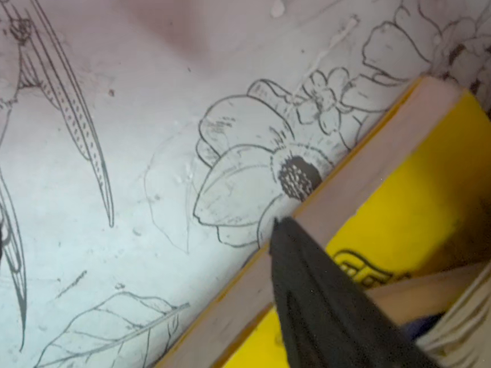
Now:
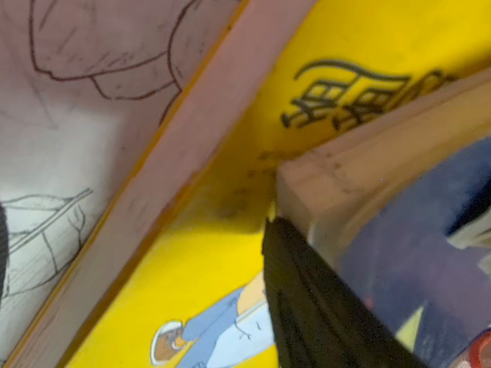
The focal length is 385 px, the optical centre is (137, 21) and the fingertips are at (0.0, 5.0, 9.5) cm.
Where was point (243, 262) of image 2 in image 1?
out of view
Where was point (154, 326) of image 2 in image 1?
out of view
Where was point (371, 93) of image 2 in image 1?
[370, 278]
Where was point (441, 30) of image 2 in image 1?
[410, 248]
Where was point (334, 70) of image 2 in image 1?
[353, 258]
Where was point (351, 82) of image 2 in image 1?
[361, 268]
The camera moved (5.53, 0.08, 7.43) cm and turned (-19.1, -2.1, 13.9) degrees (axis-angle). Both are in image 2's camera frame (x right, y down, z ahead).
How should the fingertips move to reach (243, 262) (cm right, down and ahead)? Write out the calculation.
In image 1: out of view, so can't triangulate
Depth: about 11.2 cm
Right of the camera: about 3.1 cm
Down from the camera: about 6.6 cm
Offset = (right, down, depth) - fingertips = (3.1, 6.6, 11.2) - (0.0, 5.0, 9.5) = (3.1, 1.6, 1.7) cm
Is that point where the fingertips would close? no
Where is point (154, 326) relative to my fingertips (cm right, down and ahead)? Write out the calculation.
In image 1: out of view, so can't triangulate
Depth: about 11.1 cm
Right of the camera: about 0.5 cm
Down from the camera: about 8.3 cm
Offset = (right, down, depth) - fingertips = (0.5, 8.3, 11.1) - (0.0, 5.0, 9.5) = (0.5, 3.3, 1.6) cm
Is that point where the fingertips would close? no
